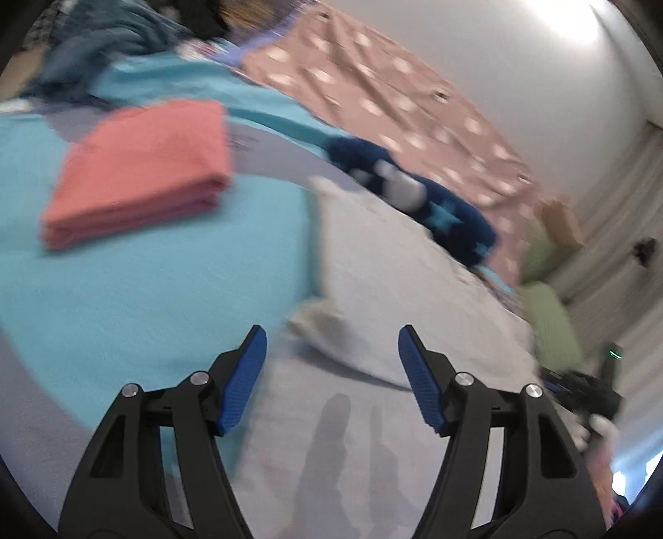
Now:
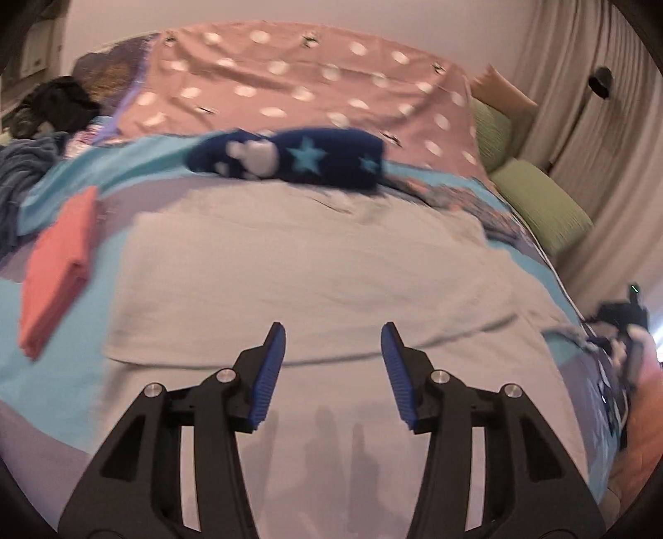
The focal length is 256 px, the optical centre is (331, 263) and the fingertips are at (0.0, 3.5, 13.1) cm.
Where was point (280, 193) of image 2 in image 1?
[426, 238]
